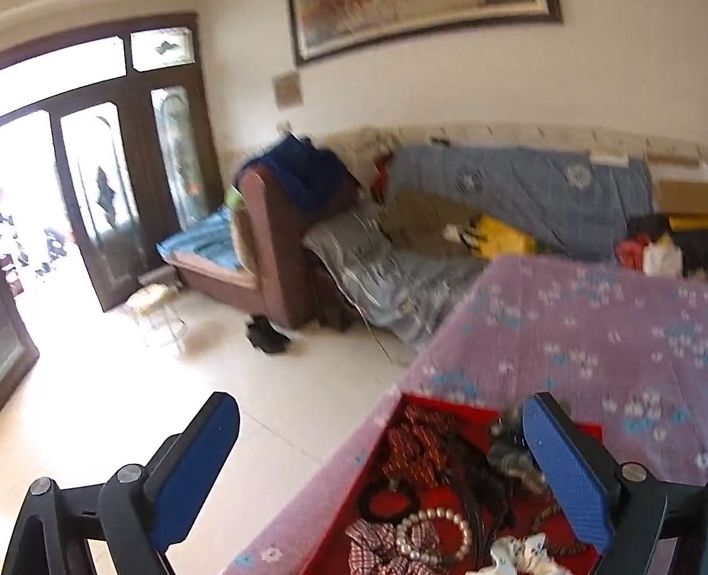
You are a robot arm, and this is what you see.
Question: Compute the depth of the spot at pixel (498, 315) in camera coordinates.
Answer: approximately 0.57 metres

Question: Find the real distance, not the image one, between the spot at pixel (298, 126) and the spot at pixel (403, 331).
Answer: approximately 1.98 metres

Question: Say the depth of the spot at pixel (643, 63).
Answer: approximately 1.10 metres

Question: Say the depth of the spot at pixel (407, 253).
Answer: approximately 1.73 metres

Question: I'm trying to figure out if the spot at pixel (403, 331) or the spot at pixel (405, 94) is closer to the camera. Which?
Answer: the spot at pixel (403, 331)

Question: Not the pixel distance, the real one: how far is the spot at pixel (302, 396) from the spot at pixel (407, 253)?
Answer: approximately 0.83 metres

